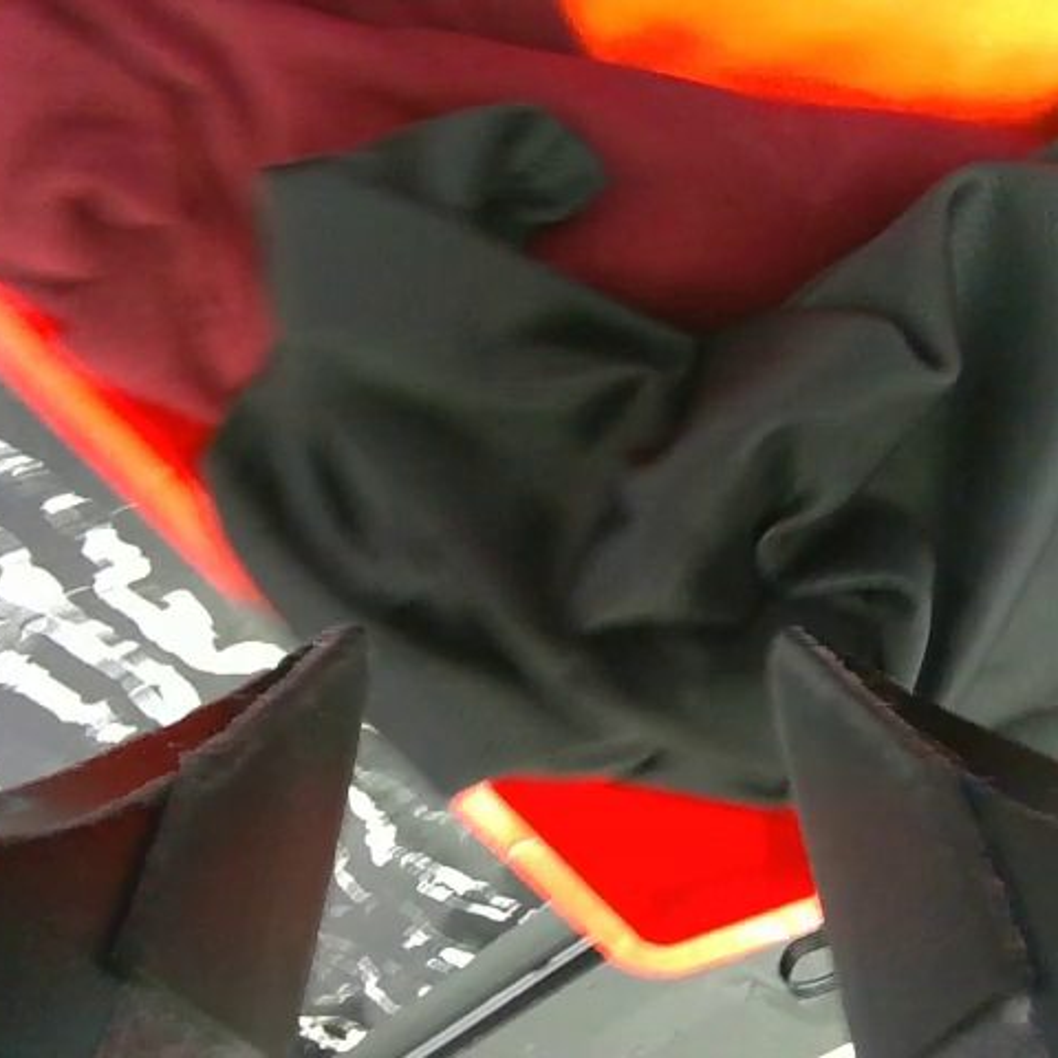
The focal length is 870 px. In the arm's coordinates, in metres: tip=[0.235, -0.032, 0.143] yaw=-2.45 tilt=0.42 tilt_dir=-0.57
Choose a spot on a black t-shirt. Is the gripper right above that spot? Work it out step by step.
Black t-shirt: at (591, 486)
Where the gripper would land: (574, 622)
Error right in the picture ≈ 0.001 m
Error up in the picture ≈ 0.022 m
Picture right, in the arm's axes = (cos(yaw), sin(yaw)) = (cos(-2.45), sin(-2.45)) = (-0.770, -0.638)
Picture up, in the arm's axes = (-sin(yaw), cos(yaw)) = (0.638, -0.770)
Move = error right * picture right + error up * picture up = 0.001 * (-0.770, -0.638) + 0.022 * (0.638, -0.770) = (0.013, -0.018) m
Target = tip + move = (0.235, -0.032) + (0.013, -0.018) = (0.248, -0.050) m
Length of the move = sqrt(0.013^2 + (-0.018)^2) = 0.022 m
Lined up (within 0.02 m)? 0.022 >= 0.02, so no
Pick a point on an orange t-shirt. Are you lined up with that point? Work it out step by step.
Orange t-shirt: at (856, 42)
Where the gripper would land: (574, 622)
Error right in the picture ≈ 0.042 m
Error up in the picture ≈ 0.093 m
Picture right, in the arm's axes = (cos(yaw), sin(yaw)) = (cos(-2.45), sin(-2.45)) = (-0.770, -0.638)
Picture up, in the arm's axes = (-sin(yaw), cos(yaw)) = (0.638, -0.770)
Move = error right * picture right + error up * picture up = 0.042 * (-0.770, -0.638) + 0.093 * (0.638, -0.770) = (0.027, -0.098) m
Target = tip + move = (0.235, -0.032) + (0.027, -0.098) = (0.262, -0.130) m
Length of the move = sqrt(0.027^2 + (-0.098)^2) = 0.102 m
Lined up (within 0.02 m)? 0.102 >= 0.02, so no
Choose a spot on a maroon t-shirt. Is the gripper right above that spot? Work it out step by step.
Maroon t-shirt: at (82, 177)
Where the gripper would land: (574, 622)
Error right in the picture ≈ -0.096 m
Error up in the picture ≈ 0.073 m
Picture right, in the arm's axes = (cos(yaw), sin(yaw)) = (cos(-2.45), sin(-2.45)) = (-0.770, -0.638)
Picture up, in the arm's axes = (-sin(yaw), cos(yaw)) = (0.638, -0.770)
Move = error right * picture right + error up * picture up = -0.096 * (-0.770, -0.638) + 0.073 * (0.638, -0.770) = (0.120, 0.005) m
Target = tip + move = (0.235, -0.032) + (0.120, 0.005) = (0.355, -0.027) m
Length of the move = sqrt(0.120^2 + 0.005^2) = 0.120 m
Lined up (within 0.02 m)? 0.120 >= 0.02, so no
